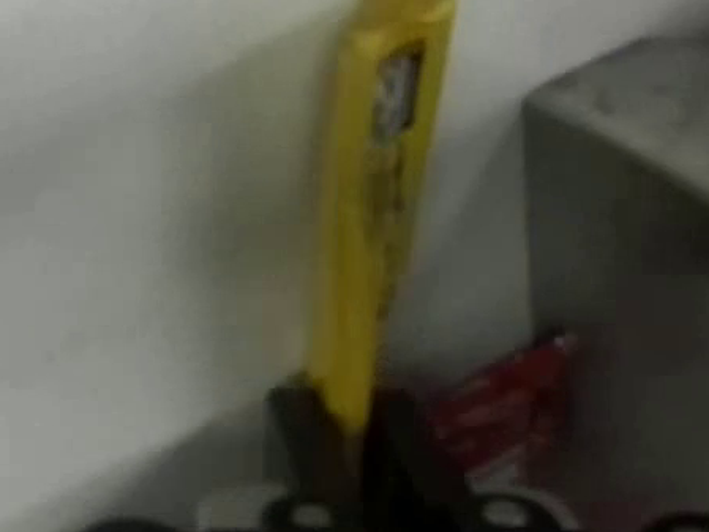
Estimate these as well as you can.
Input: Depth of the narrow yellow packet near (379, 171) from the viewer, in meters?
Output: It's about 0.154 m away.
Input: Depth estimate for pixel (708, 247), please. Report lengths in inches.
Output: Its depth is about 6.2 in.
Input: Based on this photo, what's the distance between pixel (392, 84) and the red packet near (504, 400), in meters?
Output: I'd say 0.067 m.
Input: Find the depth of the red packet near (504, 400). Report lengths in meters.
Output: The camera is 0.196 m from the red packet near (504, 400).
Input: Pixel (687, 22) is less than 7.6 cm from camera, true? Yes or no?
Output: no
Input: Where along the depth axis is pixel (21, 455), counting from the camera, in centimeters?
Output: 15.2 cm.
